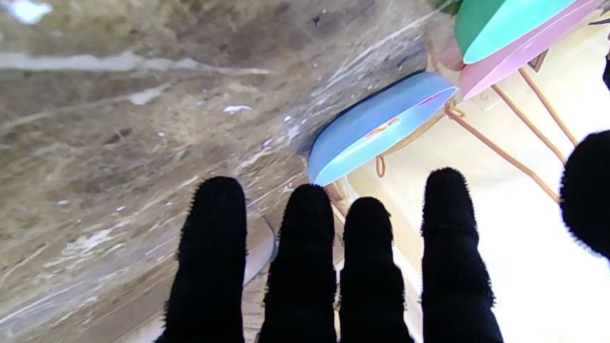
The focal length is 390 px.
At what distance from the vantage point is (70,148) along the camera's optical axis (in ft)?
0.446

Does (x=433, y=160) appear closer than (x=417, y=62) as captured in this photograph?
No

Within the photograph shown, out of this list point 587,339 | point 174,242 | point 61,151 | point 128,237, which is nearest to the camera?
point 61,151

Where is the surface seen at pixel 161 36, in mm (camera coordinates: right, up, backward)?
(-38, 36, -111)

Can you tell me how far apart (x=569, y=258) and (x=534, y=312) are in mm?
113

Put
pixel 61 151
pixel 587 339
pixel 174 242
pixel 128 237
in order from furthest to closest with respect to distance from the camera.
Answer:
pixel 587 339 > pixel 174 242 > pixel 128 237 > pixel 61 151

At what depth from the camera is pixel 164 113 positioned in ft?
0.486

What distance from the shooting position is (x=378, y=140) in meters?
0.346

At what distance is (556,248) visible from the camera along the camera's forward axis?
0.591 m

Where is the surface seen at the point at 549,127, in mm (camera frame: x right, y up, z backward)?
(451, 82, -659)

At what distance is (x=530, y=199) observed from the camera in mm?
619

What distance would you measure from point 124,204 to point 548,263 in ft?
2.094

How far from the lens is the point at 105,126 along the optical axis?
0.443 ft

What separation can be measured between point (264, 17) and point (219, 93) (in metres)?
0.040

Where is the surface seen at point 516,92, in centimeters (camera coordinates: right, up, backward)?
(39.7, 15.0, -68.4)

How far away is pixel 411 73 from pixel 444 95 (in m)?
0.041

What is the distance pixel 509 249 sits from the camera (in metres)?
0.594

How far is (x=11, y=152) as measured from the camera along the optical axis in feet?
0.402

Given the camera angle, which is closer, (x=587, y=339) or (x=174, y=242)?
(x=174, y=242)

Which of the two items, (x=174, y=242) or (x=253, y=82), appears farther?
(x=174, y=242)

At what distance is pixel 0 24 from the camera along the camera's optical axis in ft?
0.278

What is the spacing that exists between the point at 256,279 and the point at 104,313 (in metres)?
0.181

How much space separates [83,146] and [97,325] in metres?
0.460
